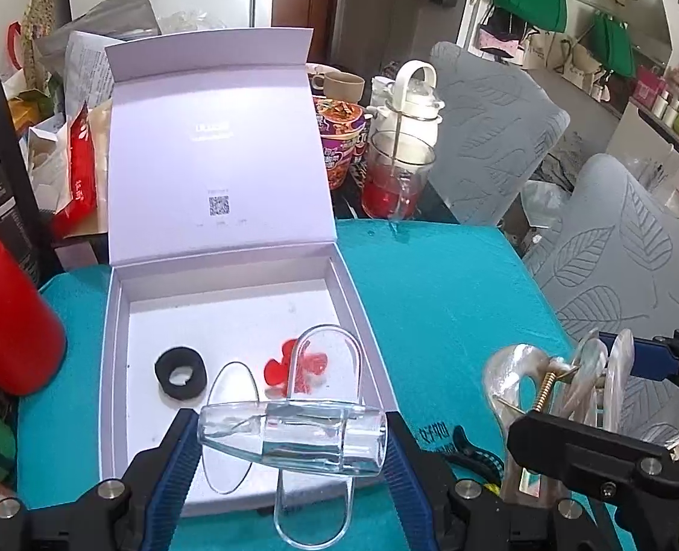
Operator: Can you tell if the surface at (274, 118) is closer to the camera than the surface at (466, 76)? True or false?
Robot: true
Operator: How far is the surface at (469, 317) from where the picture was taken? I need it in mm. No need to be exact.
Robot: 405
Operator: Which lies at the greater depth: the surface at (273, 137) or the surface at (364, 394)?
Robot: surface at (273, 137)
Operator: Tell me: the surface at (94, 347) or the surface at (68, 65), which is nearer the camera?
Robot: surface at (94, 347)
